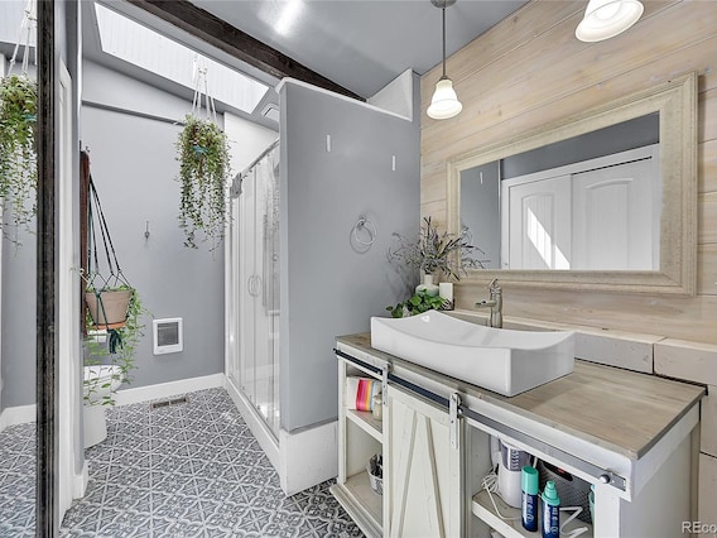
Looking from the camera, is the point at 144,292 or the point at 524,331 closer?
the point at 524,331

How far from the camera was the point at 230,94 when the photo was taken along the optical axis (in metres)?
2.98

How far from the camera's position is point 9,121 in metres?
1.09

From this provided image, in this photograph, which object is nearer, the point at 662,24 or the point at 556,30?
the point at 662,24

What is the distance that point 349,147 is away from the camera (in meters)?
1.91

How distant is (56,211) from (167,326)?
1.82 metres

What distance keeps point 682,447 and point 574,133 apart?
3.85ft

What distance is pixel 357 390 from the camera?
1.64m

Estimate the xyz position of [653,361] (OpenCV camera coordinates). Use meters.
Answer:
(0.97, 0.30, 1.10)

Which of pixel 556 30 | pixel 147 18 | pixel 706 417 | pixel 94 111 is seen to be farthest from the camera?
pixel 94 111

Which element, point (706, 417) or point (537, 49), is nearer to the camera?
point (706, 417)

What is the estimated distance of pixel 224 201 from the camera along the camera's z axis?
2.89 metres

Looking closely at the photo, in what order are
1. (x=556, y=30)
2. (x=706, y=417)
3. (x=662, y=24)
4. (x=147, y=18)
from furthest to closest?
1. (x=147, y=18)
2. (x=556, y=30)
3. (x=662, y=24)
4. (x=706, y=417)

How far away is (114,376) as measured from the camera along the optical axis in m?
2.29

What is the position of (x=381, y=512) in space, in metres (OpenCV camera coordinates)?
(0.10, 1.08, 1.49)

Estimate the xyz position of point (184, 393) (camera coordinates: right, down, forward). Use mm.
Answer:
(-1561, 1118, 3037)

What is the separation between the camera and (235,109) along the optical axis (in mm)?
3096

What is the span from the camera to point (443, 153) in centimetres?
202

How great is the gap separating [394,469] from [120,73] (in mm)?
3504

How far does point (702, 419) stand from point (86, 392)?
310 centimetres

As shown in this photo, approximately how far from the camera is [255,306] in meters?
2.42

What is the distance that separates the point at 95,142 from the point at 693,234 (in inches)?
145

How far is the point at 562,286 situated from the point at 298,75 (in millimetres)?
1986
